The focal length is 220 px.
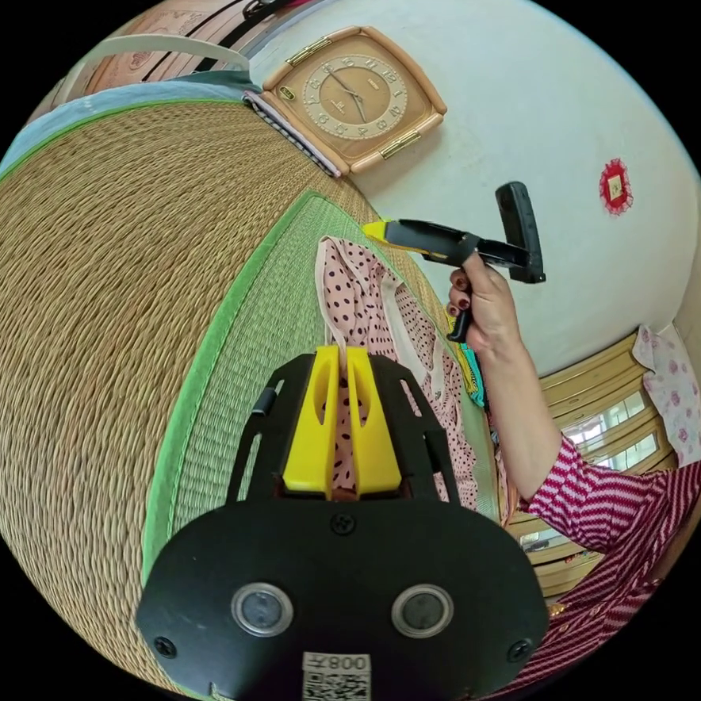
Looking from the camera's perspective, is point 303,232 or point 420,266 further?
point 420,266

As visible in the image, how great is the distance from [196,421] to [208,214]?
0.591ft

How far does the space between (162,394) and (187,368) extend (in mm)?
23

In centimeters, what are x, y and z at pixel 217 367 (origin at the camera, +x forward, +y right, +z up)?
(12.8, -8.6, -1.1)

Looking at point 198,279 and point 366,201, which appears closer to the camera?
point 198,279

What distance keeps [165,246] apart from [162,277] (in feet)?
0.10

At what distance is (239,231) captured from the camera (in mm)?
183

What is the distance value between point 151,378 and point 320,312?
0.18m

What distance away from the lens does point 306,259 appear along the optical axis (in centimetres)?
25.9

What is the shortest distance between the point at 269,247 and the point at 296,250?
0.150ft

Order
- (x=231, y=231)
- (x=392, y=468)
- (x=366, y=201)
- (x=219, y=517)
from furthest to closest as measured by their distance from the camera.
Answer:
1. (x=366, y=201)
2. (x=231, y=231)
3. (x=392, y=468)
4. (x=219, y=517)

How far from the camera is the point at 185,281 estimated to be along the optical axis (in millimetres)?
126

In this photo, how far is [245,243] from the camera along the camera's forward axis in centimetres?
18.4

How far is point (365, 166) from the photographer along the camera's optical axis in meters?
0.50

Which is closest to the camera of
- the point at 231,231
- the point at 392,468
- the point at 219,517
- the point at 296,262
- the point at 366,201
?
the point at 219,517

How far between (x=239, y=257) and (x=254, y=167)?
0.638 ft

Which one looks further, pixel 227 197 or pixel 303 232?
pixel 303 232

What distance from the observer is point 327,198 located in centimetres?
39.7

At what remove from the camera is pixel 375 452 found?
0.07m

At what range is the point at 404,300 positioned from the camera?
0.52m

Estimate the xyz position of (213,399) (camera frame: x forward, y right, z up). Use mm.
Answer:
(119, -84, -30)

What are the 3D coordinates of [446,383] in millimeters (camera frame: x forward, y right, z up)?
(562, 257, -87)

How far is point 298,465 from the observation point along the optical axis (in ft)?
0.21
